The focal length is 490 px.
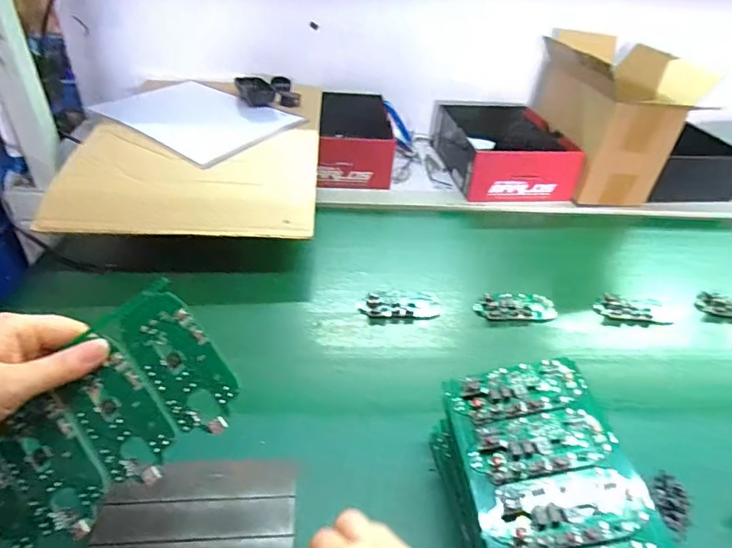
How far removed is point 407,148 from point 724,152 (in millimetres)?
579

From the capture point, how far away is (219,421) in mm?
319

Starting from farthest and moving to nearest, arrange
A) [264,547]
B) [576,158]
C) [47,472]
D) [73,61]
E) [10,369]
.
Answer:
[73,61] > [576,158] > [264,547] > [47,472] > [10,369]

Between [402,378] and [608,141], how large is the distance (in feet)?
1.73

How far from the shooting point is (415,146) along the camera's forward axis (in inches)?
38.26

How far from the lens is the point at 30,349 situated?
12.12 inches

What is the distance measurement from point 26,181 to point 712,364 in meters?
1.02

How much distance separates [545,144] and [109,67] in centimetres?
83.3

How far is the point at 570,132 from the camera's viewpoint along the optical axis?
0.85 meters

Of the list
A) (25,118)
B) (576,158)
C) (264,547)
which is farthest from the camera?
(576,158)

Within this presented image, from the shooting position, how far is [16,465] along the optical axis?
1.005 ft

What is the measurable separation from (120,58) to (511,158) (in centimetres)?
76.3

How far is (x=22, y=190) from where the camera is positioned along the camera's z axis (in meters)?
0.80

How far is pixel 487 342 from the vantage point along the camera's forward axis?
580 mm

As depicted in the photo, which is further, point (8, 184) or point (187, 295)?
point (8, 184)

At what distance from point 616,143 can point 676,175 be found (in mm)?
279

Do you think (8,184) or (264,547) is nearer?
(264,547)

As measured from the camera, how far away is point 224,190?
0.66m

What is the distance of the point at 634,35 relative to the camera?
4.357ft

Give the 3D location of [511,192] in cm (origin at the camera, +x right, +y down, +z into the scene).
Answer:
(24.7, -13.9, 82.5)

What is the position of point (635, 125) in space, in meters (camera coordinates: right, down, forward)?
(0.410, -0.226, 0.742)

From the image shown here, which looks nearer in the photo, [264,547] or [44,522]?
[44,522]

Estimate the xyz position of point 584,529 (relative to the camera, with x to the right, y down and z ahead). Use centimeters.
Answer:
(14.1, 16.6, 31.5)
